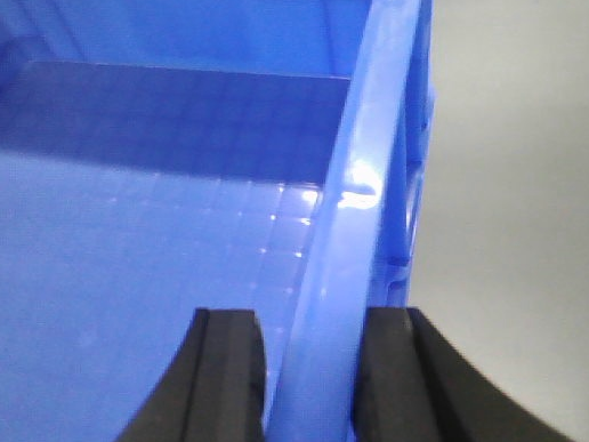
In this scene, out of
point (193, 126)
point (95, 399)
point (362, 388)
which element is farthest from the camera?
point (193, 126)

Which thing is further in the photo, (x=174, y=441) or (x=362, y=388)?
(x=362, y=388)

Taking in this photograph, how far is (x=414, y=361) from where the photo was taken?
0.10 m

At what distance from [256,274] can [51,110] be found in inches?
8.02

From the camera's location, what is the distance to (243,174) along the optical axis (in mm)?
344

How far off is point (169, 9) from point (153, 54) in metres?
0.05

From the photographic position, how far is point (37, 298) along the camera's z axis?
32.0cm

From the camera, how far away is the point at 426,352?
0.325 feet

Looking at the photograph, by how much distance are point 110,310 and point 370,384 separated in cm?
24.1

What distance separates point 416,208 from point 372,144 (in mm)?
338

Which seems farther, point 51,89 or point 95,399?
point 51,89

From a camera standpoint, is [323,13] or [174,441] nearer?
[174,441]

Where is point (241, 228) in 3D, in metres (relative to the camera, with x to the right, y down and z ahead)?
(-0.031, 0.005, 0.324)

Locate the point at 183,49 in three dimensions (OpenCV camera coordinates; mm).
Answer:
(-77, -118, 382)

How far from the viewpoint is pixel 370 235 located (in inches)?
4.56

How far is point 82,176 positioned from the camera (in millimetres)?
363

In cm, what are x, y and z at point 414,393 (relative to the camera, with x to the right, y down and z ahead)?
(1.9, 2.8, 9.3)

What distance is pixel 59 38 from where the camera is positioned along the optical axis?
1.313ft

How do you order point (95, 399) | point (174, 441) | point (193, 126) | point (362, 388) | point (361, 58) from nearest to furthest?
point (174, 441), point (362, 388), point (361, 58), point (95, 399), point (193, 126)

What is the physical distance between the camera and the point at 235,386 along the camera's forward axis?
0.305 feet

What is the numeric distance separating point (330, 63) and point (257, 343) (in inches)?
11.06

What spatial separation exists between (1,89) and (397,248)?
30.6cm

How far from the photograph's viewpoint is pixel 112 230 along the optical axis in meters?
0.34
